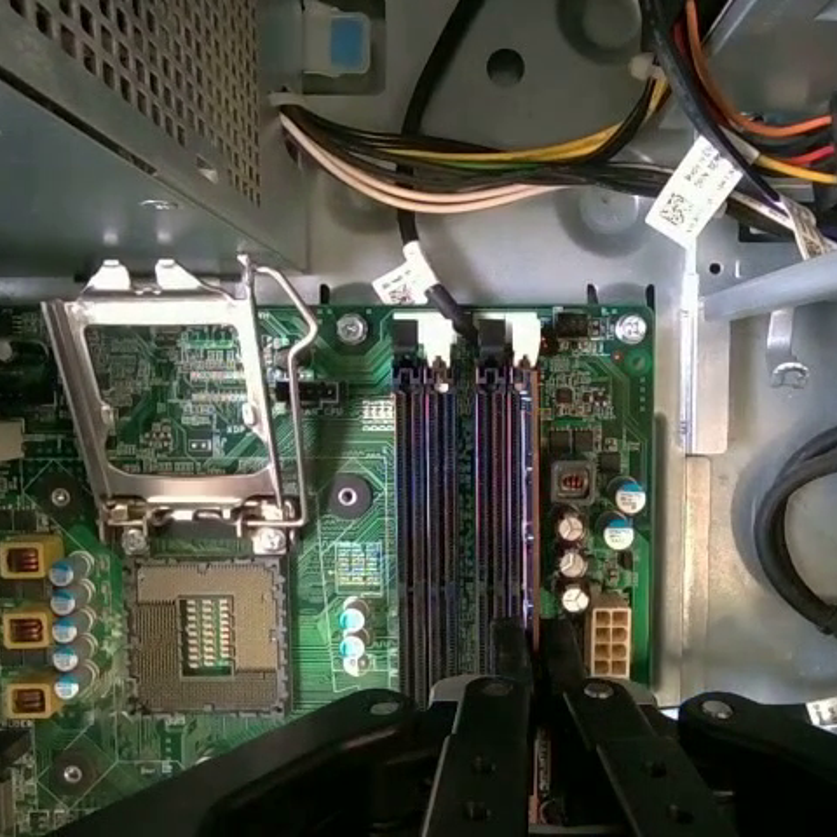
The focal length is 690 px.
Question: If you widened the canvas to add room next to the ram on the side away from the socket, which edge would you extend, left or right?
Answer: right

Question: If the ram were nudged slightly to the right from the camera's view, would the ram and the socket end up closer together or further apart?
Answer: further apart

